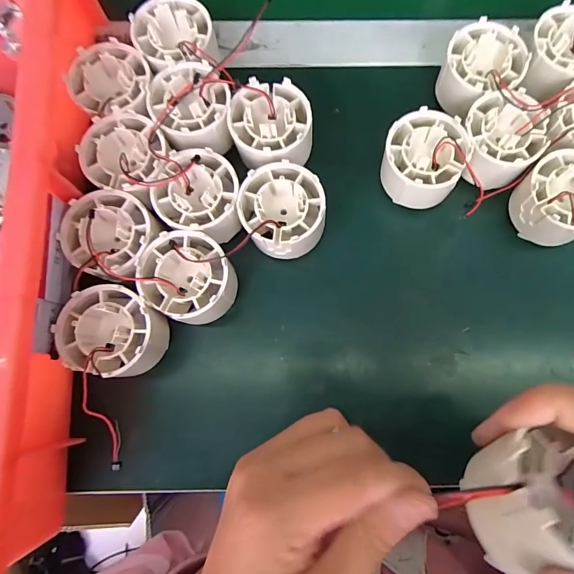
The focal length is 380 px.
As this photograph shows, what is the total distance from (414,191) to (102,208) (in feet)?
0.608

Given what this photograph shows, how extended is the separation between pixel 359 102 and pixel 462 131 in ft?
0.288

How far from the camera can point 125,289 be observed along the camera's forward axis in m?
0.232

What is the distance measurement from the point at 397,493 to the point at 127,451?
17.7cm

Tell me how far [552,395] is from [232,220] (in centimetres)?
18.7

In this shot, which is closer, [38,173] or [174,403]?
[38,173]

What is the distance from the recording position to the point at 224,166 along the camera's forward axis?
0.801ft

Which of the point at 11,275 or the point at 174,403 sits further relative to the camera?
the point at 174,403

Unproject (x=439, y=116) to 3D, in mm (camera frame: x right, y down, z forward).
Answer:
(97, -106, 239)

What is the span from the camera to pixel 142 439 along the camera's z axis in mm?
246

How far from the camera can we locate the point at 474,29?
0.829 feet

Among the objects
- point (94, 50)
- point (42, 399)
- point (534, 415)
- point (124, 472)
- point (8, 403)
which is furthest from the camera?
point (94, 50)

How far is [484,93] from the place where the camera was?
0.238 meters

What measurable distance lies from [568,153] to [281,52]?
0.694 feet

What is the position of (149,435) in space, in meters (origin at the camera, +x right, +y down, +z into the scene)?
(-0.087, 0.095, 0.248)

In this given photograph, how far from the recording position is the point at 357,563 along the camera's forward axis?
13.0cm

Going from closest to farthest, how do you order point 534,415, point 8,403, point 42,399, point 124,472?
point 534,415, point 8,403, point 42,399, point 124,472

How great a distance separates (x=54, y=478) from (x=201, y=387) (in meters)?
0.092

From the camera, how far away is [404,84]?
0.294m

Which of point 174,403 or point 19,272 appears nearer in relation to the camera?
point 19,272

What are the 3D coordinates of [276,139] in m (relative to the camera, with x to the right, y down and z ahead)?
(-0.006, -0.091, 0.247)

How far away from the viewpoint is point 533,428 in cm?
12.5

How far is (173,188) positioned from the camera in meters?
0.249
